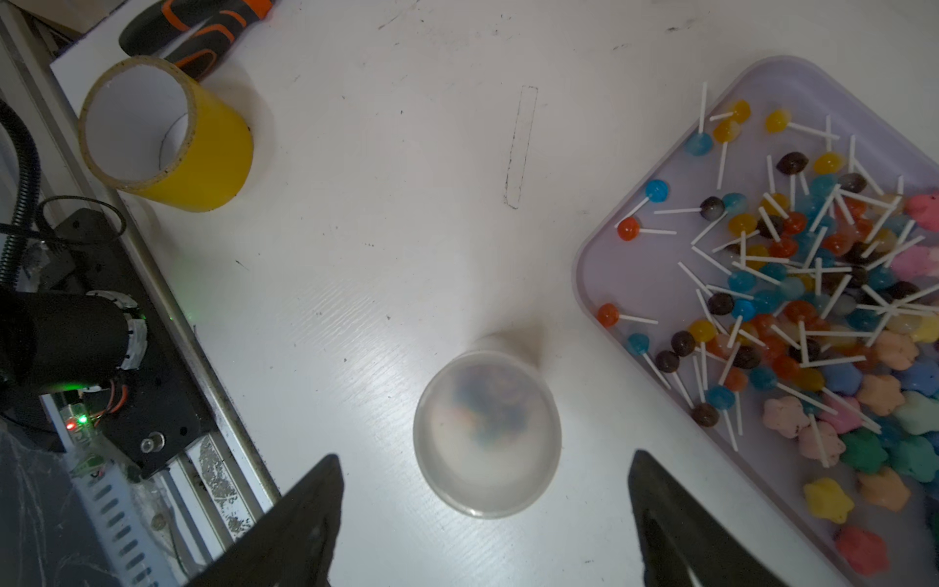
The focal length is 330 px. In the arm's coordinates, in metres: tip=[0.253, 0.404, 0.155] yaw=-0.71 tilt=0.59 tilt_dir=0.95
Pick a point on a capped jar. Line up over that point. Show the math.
Capped jar: at (487, 458)
Spot straight below the gripper: (483, 446)
Offset right in the picture ~ 0.002 m
Offset up in the picture ~ -0.004 m
Picture right, in the arm's axes = (cos(yaw), sin(yaw)) = (cos(-0.71), sin(-0.71)) = (0.758, -0.652)
Picture up, in the arm's axes = (-sin(yaw), cos(yaw)) = (0.652, 0.758)
Move = offset right * picture right + offset up * picture up = 0.002 * (0.758, -0.652) + (-0.004) * (0.652, 0.758) = (-0.001, -0.004) m
New position = tip + move = (0.253, 0.404) + (-0.001, -0.004) = (0.252, 0.400) m
Distance to move = sqrt((-0.001)**2 + (-0.004)**2) = 0.004 m
Already lined up (within 0.02 m)? 0.004 < 0.02, so yes
